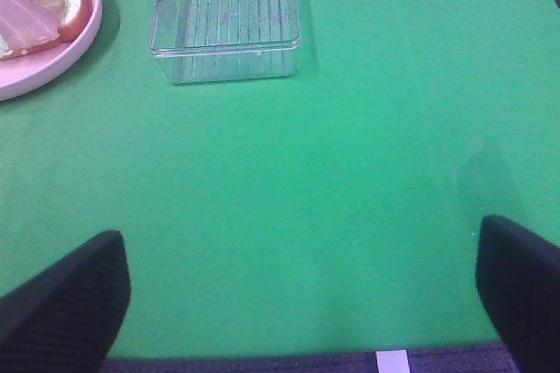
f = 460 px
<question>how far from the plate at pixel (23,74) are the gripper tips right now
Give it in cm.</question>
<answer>41.7 cm.</answer>
